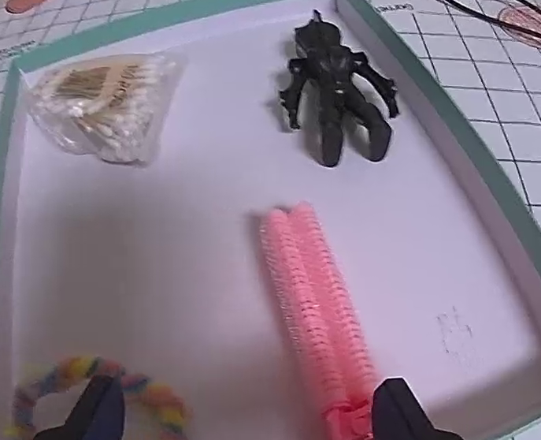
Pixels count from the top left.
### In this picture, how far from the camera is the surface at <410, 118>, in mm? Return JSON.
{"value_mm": 248}

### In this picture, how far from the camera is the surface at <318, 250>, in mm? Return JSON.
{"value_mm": 178}

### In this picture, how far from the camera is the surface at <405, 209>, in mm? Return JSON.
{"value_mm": 215}

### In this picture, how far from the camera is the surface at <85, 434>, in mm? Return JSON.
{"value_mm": 82}

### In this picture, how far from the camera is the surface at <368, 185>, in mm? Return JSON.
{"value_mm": 224}

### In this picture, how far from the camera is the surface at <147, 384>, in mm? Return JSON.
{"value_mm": 170}

